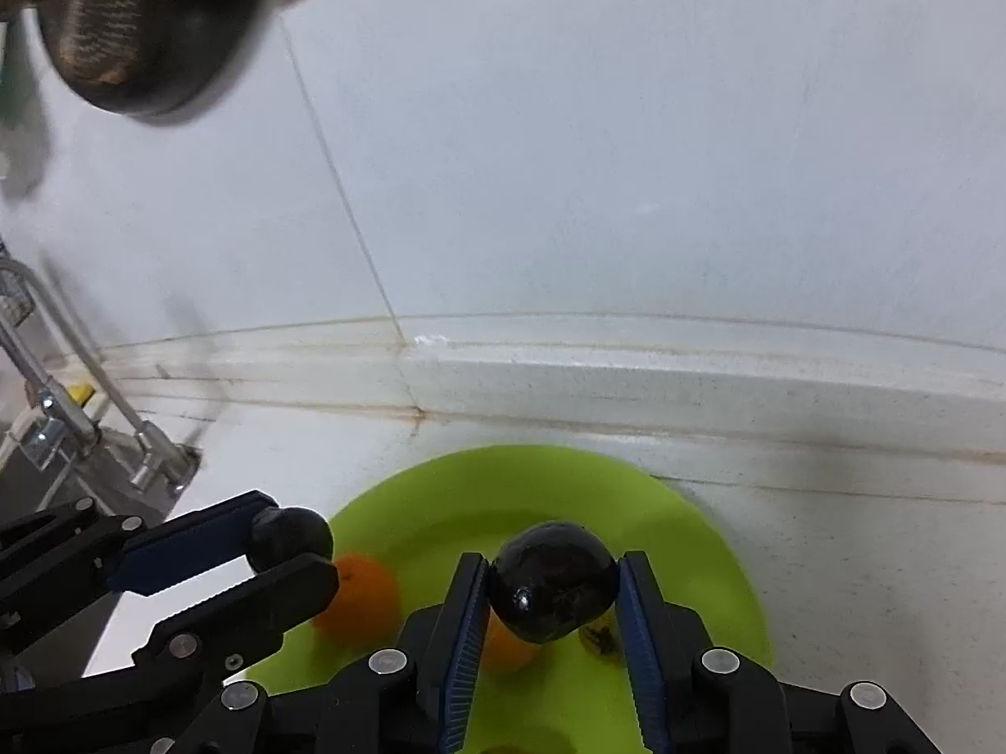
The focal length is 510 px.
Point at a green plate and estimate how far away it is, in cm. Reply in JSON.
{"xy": [546, 490], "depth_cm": 22.4}
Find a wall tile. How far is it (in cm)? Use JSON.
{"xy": [709, 155], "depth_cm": 16.1}
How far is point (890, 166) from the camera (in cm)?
13.8
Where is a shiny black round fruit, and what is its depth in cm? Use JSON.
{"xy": [554, 593], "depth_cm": 10.7}
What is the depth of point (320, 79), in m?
0.17
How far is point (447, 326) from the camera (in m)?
0.26
